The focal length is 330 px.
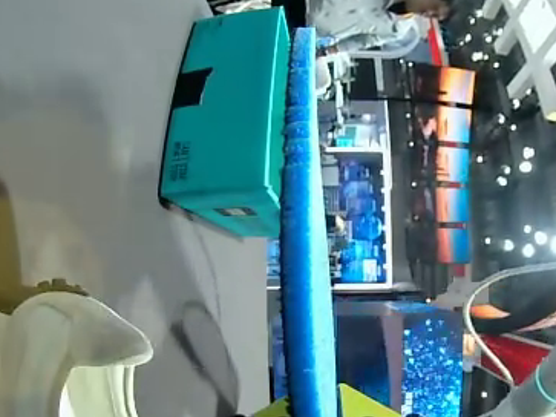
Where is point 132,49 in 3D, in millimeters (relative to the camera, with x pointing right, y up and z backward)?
(-172, 186, -314)

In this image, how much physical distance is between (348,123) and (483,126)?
2.67 metres

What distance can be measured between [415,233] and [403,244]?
30.9 cm

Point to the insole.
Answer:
(307, 287)

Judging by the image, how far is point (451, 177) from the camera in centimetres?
549.6

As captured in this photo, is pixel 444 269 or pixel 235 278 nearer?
pixel 235 278

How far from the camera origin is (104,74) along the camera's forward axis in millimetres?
275

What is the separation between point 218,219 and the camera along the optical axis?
0.54m

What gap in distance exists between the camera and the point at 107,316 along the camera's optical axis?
151mm

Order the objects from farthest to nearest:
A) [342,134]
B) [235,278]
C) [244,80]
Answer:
[342,134], [235,278], [244,80]

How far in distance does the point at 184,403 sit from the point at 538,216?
5484 mm

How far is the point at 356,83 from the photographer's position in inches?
236.83

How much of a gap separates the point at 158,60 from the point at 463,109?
6.56m

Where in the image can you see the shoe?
(75, 407)

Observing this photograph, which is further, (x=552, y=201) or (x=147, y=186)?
(x=552, y=201)

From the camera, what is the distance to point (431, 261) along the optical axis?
5449 mm

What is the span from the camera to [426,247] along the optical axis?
5.50 meters

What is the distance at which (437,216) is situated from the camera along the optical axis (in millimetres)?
5506

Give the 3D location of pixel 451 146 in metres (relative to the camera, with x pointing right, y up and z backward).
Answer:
(3.218, 1.316, -5.533)
